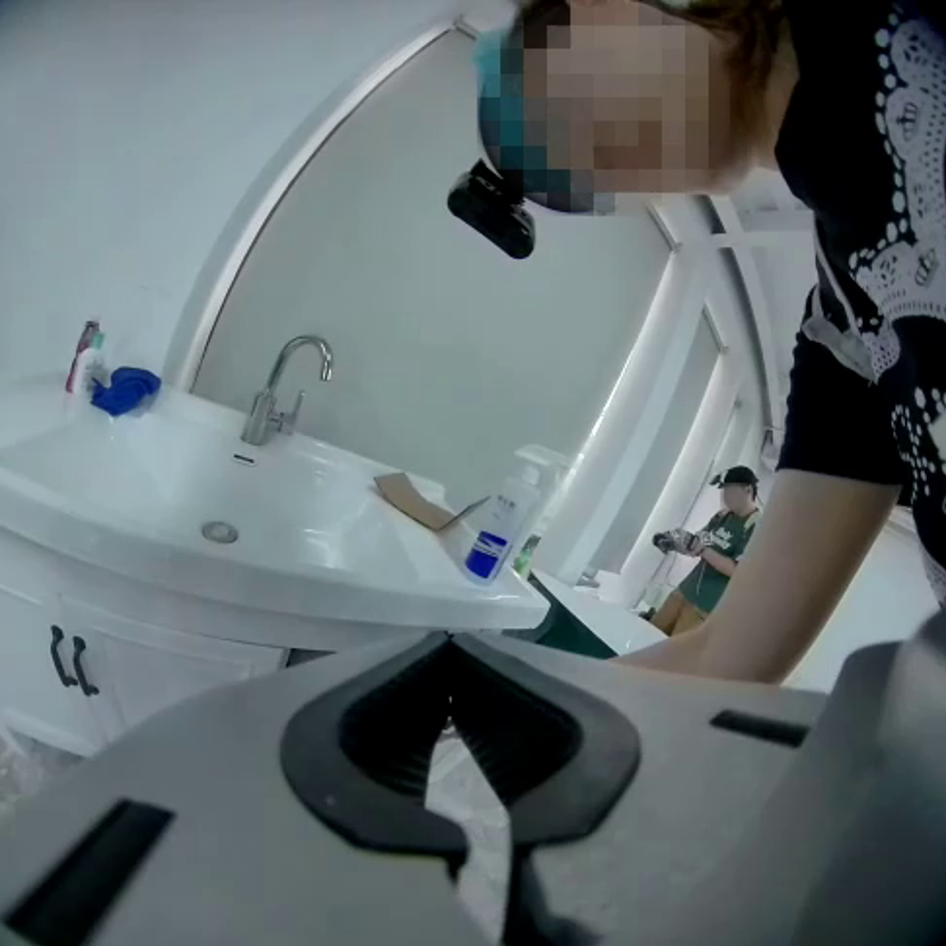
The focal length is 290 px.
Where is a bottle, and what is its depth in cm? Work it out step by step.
Pixel: (510, 510)
Endpoints: (474, 575), (531, 466)
Apparent span = √((531 - 474)² + (575 - 466)²) = 123 px
Physical span ≈ 20.0 cm
Depth = focal length · physical span / apparent span = 290 · 20.0 / 123 = 47.2 cm
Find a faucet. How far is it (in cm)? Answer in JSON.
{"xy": [263, 423], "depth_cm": 54.9}
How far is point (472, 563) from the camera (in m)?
0.480
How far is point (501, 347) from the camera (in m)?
0.975
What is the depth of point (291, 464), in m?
0.587
